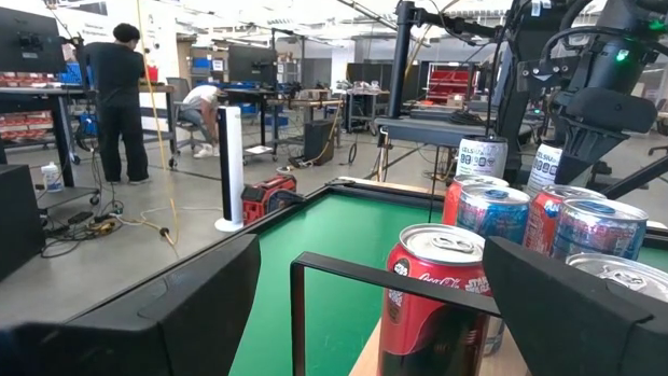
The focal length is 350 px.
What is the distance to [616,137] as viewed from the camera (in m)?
0.324

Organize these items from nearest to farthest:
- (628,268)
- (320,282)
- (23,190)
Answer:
(628,268) < (320,282) < (23,190)

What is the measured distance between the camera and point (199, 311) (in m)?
0.070

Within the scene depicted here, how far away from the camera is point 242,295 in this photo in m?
0.092

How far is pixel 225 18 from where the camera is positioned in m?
4.722

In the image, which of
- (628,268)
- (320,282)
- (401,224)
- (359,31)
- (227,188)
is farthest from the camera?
(359,31)

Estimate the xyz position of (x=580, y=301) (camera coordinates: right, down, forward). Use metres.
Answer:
(0.050, 0.023, 0.069)

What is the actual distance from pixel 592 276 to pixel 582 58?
36.1 cm

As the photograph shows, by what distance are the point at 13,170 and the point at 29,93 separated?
886 millimetres

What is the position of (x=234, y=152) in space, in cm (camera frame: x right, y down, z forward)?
(-65.0, -23.2, 229.6)

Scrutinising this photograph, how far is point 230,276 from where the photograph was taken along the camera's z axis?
0.273 ft

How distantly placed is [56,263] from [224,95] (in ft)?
8.597

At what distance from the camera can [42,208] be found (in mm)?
2173

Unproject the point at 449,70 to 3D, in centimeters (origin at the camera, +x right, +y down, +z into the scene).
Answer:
(133.5, -135.2, 398.3)

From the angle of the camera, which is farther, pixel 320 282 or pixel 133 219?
pixel 133 219

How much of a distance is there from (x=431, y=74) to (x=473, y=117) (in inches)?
125.55

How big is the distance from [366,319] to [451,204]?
7.56 inches

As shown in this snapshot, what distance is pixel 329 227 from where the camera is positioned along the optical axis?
660 millimetres

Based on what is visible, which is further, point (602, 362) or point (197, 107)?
point (197, 107)

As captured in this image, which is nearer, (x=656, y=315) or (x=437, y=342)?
(x=656, y=315)

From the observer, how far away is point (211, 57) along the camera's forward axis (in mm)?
4692

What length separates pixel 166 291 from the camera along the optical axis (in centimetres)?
6.9

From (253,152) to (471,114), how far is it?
3250mm
